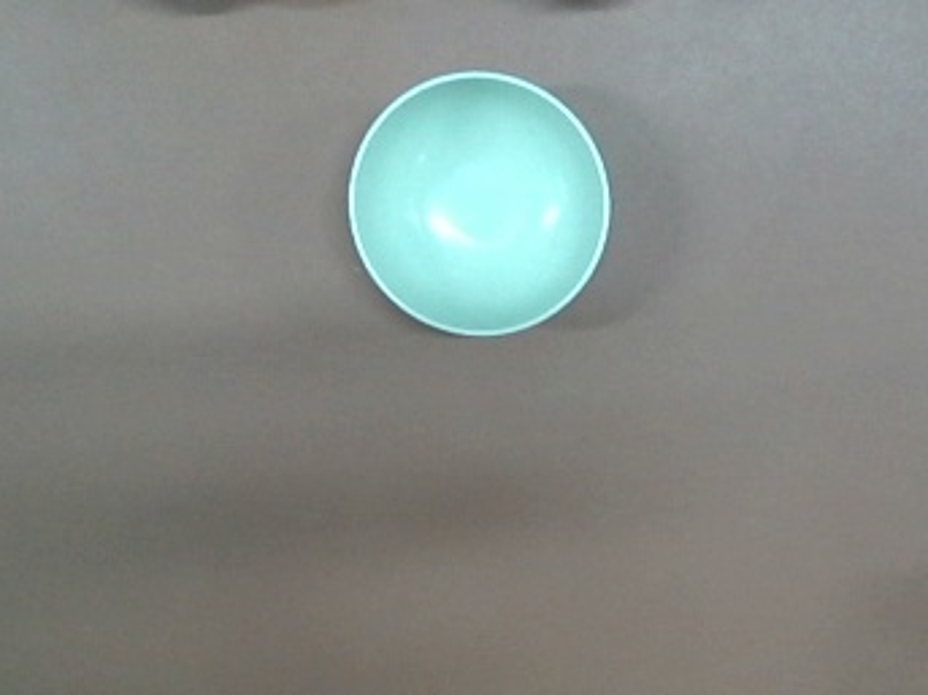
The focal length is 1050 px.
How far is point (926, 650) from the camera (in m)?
0.648
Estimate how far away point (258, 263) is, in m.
0.604
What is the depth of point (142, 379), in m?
0.620
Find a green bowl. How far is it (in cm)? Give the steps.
Pixel: (480, 187)
Opposite edges: (350, 204), (610, 204)
Apparent size = 610 - 350 = 260 px
True size ≈ 13.8 cm
Distance = focal length * true size / apparent size = 1050 * 13.8 / 260 = 55.7 cm
